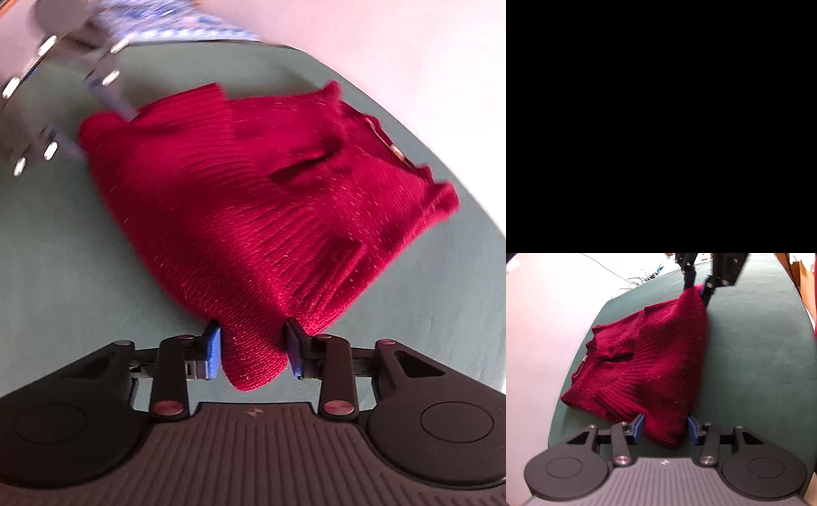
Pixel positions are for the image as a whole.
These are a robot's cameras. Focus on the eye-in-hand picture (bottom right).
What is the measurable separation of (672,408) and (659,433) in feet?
0.098

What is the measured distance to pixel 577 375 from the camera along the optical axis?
424mm

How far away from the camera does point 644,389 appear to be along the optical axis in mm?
174

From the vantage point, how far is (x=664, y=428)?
0.146m

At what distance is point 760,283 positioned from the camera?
0.195 meters

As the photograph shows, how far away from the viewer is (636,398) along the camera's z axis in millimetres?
179

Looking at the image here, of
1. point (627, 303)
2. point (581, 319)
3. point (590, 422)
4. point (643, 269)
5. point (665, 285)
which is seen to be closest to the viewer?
point (590, 422)

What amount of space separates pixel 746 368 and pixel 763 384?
0.031 meters

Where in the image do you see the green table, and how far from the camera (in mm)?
[749,369], 158 mm

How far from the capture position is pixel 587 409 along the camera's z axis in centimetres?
27.7

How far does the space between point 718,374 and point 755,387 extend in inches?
2.02

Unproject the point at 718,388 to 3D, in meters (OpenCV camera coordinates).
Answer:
(0.063, 0.013, 0.172)

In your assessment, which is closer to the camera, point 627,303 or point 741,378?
point 741,378

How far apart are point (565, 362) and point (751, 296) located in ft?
2.311

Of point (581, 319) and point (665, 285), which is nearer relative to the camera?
point (665, 285)

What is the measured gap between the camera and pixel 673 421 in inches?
5.80

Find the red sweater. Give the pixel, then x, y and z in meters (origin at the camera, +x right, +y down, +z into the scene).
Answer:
(653, 362), at (-0.017, -0.021, 0.191)

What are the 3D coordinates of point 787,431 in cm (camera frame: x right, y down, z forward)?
(12.5, 5.5, 10.5)

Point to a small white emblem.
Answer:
[664, 462]

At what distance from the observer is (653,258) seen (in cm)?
82.0
